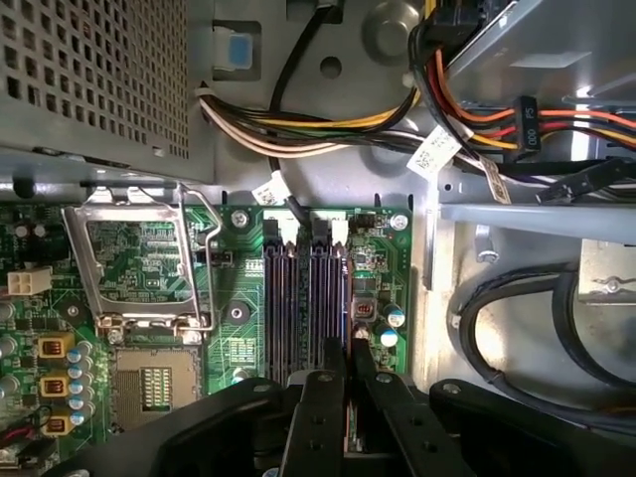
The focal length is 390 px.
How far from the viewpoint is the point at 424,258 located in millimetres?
191

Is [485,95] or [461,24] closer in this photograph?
[461,24]

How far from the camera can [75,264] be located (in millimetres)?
177

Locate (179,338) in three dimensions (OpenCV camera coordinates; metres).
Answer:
(-0.064, 0.044, 0.181)

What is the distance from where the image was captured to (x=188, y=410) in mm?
96

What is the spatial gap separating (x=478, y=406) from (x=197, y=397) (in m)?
0.13

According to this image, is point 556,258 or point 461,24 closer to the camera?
point 461,24

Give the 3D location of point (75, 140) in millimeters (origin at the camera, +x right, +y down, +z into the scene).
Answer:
(-45, -19, 72)

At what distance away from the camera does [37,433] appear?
7.22 inches

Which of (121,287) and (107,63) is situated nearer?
(107,63)

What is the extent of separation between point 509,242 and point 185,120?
160mm

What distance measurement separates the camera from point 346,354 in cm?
15.6

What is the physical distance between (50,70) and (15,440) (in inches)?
7.72

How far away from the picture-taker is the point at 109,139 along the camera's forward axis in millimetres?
85

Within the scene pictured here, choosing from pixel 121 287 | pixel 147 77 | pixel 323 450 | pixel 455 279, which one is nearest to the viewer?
pixel 323 450

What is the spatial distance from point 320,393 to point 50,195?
15.3cm

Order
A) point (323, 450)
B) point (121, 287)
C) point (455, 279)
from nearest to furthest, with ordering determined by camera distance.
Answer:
point (323, 450) → point (121, 287) → point (455, 279)

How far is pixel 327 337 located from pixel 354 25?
5.64 inches

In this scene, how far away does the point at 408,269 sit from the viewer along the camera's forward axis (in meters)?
0.18

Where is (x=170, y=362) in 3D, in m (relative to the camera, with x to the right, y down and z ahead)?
(-0.069, 0.055, 0.181)

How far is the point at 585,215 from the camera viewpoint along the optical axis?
86mm

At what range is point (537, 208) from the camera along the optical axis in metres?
0.10

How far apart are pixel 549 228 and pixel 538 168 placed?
3.03 inches
